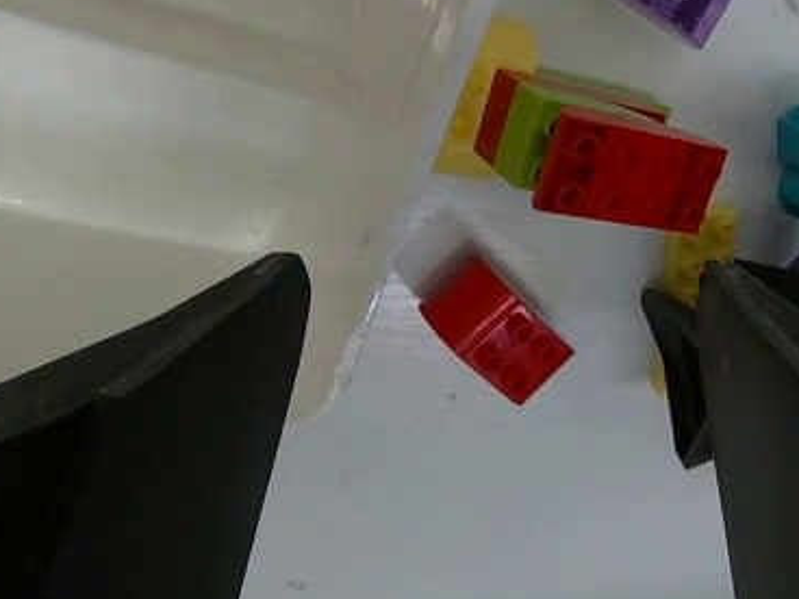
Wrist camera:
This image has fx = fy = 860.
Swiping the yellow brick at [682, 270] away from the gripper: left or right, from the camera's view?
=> Right.
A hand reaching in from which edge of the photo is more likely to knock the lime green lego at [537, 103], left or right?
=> Right.
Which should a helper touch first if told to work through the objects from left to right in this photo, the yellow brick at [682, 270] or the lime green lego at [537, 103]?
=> The lime green lego.
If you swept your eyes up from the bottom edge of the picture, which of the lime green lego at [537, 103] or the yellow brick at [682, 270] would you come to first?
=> The yellow brick.
